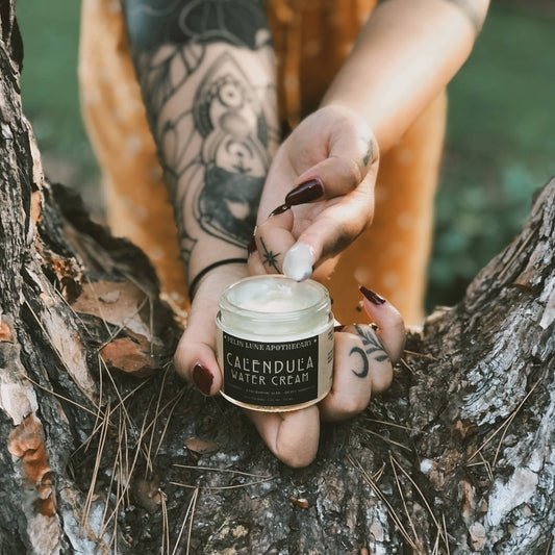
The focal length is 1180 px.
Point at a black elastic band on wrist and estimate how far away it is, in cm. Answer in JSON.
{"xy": [209, 270], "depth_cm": 81.6}
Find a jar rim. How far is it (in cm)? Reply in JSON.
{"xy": [277, 314], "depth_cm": 64.5}
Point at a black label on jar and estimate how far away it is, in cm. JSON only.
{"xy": [270, 371], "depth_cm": 65.1}
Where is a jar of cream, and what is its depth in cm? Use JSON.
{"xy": [275, 343], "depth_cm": 64.3}
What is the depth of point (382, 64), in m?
0.882
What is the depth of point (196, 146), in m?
0.899
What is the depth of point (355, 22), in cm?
107.2
